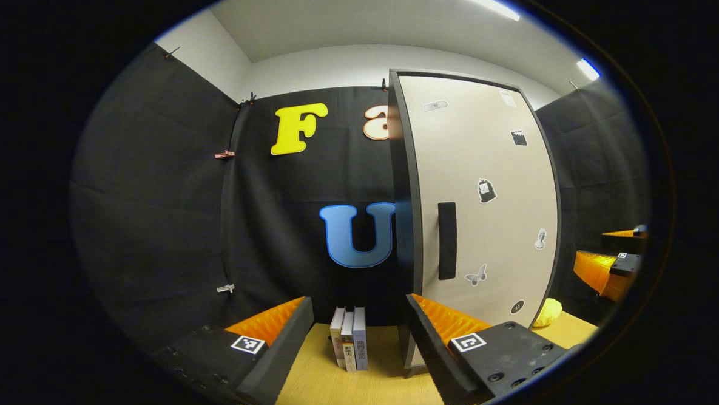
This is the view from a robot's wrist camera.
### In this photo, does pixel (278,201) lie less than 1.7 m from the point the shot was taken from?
Yes.

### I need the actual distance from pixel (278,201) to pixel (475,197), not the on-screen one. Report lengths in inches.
Roughly 29.6 in.

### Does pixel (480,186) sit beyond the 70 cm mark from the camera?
No.

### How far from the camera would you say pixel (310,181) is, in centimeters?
Roughly 81.1 cm.

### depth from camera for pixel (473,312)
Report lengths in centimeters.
Roughly 27.8 cm.

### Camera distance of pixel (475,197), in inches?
Roughly 12.1 in.

